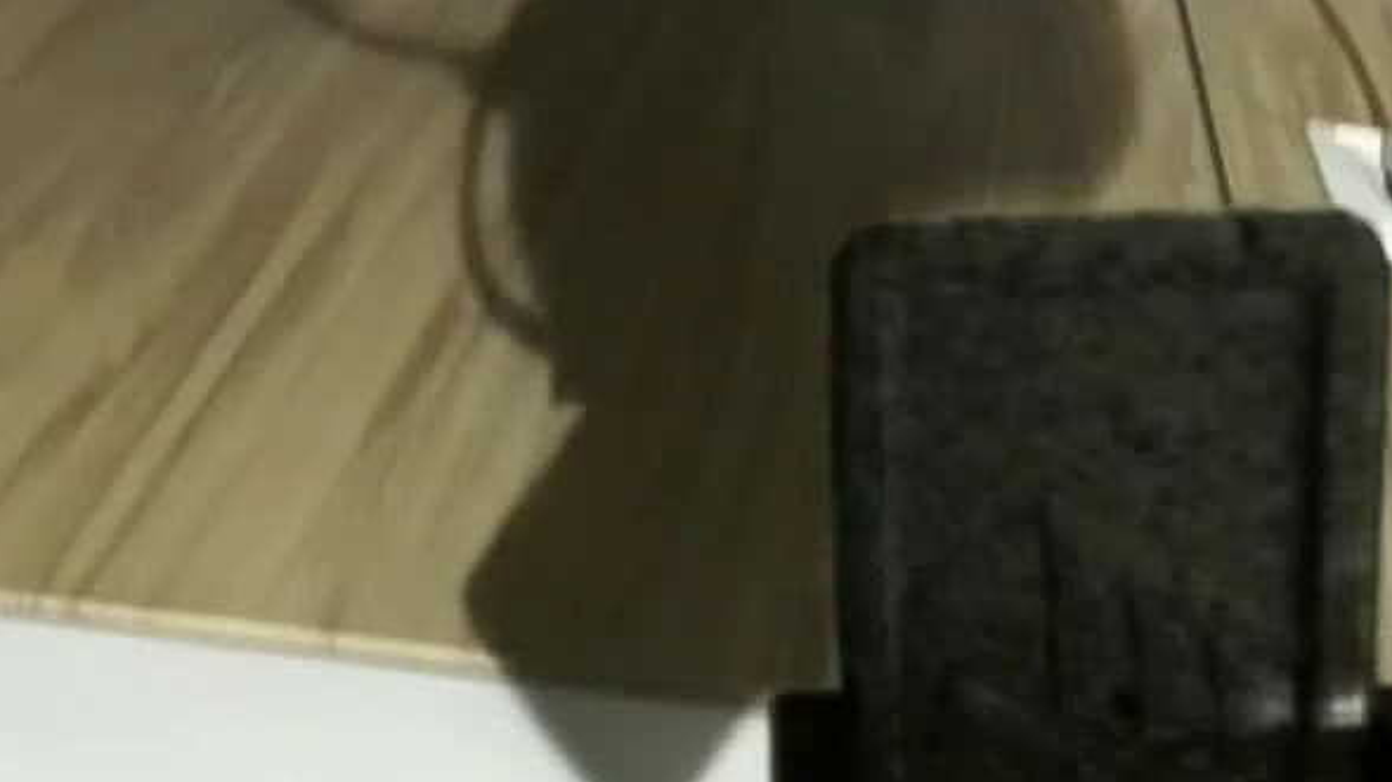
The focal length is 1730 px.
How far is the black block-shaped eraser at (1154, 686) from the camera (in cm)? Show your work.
True span ≈ 5.0 cm
Opposite edges: (840, 682), (1367, 689)
Apparent span = √((1367 - 840)² + (689 - 682)²) = 527 px
Depth = focal length × true span / apparent span = 1730 × 5.0 / 527 = 16.4 cm
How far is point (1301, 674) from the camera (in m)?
0.166
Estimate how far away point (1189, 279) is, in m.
0.165
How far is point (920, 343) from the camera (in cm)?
16.5
